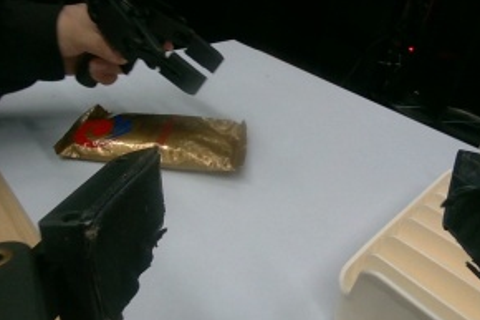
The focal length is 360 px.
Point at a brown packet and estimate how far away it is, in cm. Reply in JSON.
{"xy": [201, 143], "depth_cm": 39.0}
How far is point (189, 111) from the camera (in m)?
0.495
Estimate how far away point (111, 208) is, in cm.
6.8
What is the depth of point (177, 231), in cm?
31.7
